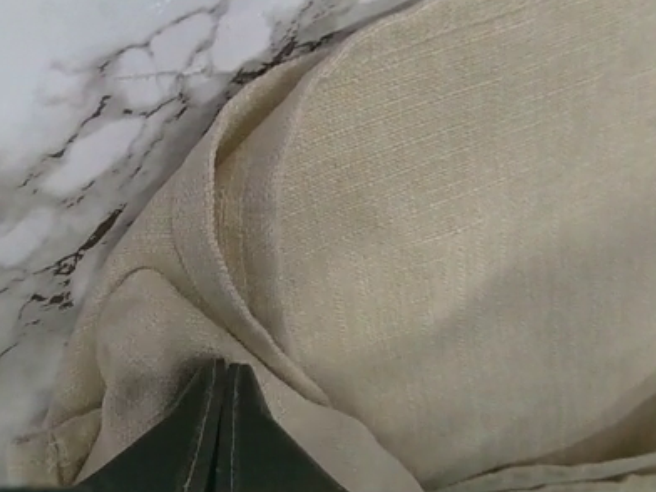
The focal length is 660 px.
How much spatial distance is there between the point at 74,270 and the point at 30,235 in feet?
0.04

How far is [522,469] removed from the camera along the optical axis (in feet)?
0.75

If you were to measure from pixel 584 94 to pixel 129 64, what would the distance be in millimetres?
118

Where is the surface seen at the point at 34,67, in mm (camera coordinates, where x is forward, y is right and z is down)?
(122, -56, -34)

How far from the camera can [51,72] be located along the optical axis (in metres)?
0.12

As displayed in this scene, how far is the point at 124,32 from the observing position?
0.416 feet

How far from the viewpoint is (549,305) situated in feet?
0.68

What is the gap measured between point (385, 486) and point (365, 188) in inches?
3.31

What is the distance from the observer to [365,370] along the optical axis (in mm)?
184

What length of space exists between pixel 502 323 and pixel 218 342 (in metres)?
0.09

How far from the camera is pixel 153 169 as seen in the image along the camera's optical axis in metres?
0.14

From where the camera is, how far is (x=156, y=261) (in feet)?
0.47

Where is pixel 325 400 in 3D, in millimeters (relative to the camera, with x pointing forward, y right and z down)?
(178, -1, 42)

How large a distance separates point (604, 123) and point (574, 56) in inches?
0.92

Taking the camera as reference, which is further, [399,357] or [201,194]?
[399,357]

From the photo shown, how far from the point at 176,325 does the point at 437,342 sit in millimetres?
82

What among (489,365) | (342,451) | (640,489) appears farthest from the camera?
(640,489)

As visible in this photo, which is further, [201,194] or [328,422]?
[328,422]

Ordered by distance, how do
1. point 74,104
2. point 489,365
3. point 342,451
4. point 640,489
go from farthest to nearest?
point 640,489 > point 489,365 > point 342,451 > point 74,104

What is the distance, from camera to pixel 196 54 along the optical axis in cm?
13.4

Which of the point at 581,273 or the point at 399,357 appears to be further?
the point at 581,273

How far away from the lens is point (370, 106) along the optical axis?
0.508 ft

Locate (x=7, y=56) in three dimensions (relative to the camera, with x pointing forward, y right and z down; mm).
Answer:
(119, -60, -36)
